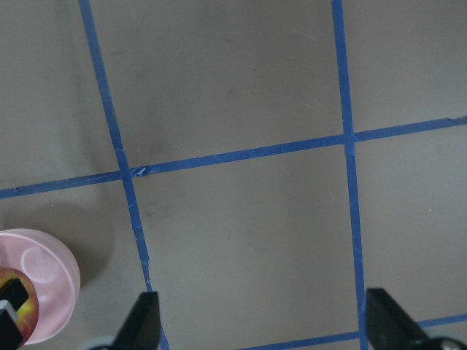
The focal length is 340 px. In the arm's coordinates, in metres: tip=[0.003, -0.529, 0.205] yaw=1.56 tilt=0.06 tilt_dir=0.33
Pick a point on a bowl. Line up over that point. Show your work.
Bowl: at (43, 281)
Where the gripper would land: (243, 200)
Offset right in the image ≈ -0.226 m
Offset up in the image ≈ -0.086 m
Image right, in the arm's axes = (cos(yaw), sin(yaw)) = (cos(1.56), sin(1.56)) = (0.011, 1.000)
Image up, in the arm's axes = (-sin(yaw), cos(yaw)) = (-1.000, 0.011)
Move = offset right × image right + offset up × image up = -0.226 × (0.011, 1.000) + (-0.086) × (-1.000, 0.011) = (0.084, -0.227) m
Goal = tip + move = (0.003, -0.529) + (0.084, -0.227) = (0.087, -0.756) m
Distance to move = √(0.084² + (-0.227)²) = 0.242 m
Lined up to begin with (within 0.02 m)? 0.242 ≥ 0.02, so no
